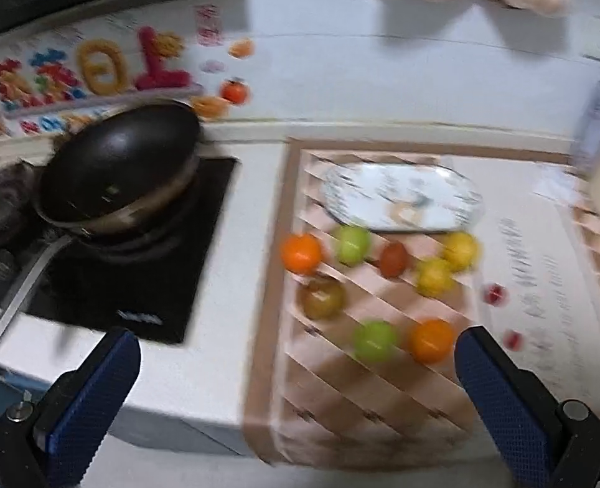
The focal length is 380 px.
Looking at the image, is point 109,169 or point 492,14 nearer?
point 492,14

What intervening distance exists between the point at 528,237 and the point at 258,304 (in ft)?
1.47

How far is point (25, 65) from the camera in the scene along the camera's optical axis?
622 millimetres

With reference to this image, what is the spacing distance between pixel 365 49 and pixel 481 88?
0.771 ft

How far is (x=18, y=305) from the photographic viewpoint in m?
0.36

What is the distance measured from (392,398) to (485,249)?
280mm

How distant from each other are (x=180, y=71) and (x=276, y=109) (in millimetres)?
203

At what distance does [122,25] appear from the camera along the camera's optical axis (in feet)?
1.85

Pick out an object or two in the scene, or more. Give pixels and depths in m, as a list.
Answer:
- fruits (431,339): 0.425 m

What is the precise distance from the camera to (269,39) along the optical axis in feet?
1.93

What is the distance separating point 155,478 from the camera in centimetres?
99.7

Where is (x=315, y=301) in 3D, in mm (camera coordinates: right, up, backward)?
(19, -70, -462)

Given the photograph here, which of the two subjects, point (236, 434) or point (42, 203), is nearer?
point (236, 434)

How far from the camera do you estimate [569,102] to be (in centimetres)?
59.9

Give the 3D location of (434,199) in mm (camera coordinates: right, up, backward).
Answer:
(225, 72, -611)

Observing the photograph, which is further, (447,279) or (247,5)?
(247,5)

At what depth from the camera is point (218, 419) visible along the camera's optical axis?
1.374 feet

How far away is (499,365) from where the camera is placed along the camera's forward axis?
0.09 metres
